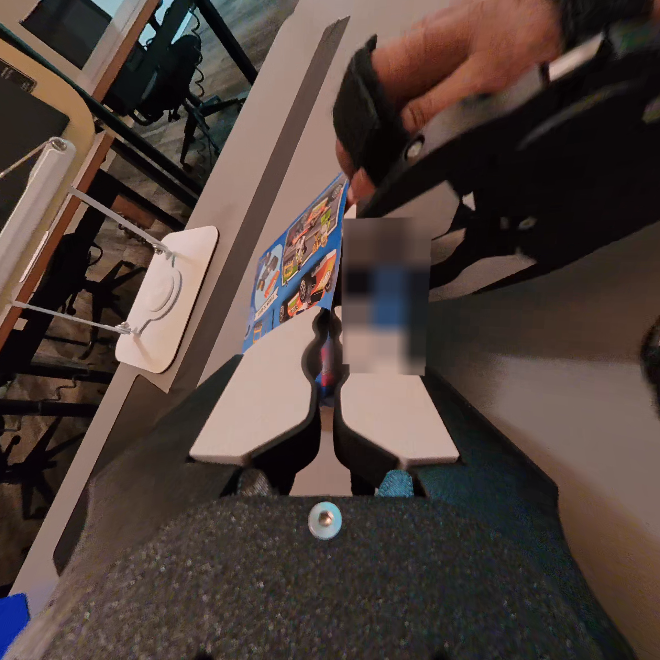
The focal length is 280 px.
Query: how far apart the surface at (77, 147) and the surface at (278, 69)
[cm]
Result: around 35.1 cm
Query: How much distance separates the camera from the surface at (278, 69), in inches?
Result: around 18.6 in
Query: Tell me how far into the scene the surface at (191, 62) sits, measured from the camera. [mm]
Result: around 1754 mm
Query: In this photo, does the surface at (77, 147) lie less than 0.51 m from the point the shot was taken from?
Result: yep
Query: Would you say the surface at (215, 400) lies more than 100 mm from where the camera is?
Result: nope
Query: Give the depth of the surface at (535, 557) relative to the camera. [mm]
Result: around 49 mm
